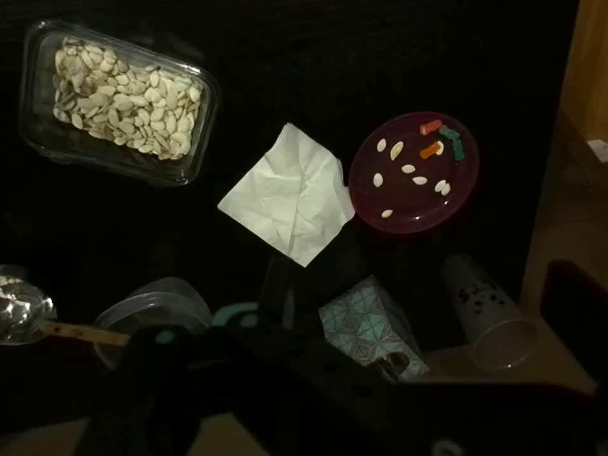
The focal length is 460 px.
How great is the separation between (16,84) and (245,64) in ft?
0.827

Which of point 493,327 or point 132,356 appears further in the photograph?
point 493,327

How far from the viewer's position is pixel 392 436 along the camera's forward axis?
0.071 metres

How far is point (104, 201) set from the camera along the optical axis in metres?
0.621

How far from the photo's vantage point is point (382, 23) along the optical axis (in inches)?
21.17

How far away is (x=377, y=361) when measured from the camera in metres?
0.665

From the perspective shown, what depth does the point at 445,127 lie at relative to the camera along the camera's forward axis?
0.604 metres

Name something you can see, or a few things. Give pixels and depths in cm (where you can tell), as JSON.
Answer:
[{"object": "clear rectangular plastic tray", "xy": [39, 102]}, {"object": "creased white paper napkin", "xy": [294, 196], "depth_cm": 63.8}, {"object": "round purple plate", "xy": [405, 206], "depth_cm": 66.0}]

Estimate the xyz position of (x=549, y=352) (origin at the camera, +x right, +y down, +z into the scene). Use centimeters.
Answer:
(42.8, 21.7, 78.7)

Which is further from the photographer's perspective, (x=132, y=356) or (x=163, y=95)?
(x=163, y=95)

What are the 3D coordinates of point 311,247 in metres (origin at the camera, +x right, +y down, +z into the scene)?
(0.011, 0.029, 0.685)

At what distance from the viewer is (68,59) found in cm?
49.1

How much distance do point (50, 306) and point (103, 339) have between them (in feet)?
0.265

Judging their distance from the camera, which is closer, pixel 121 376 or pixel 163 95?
pixel 121 376

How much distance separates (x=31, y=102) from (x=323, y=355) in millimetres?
503

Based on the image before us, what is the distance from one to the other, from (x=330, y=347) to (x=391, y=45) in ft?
1.723

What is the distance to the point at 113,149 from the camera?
1.780 ft

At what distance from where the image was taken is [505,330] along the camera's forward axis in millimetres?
623
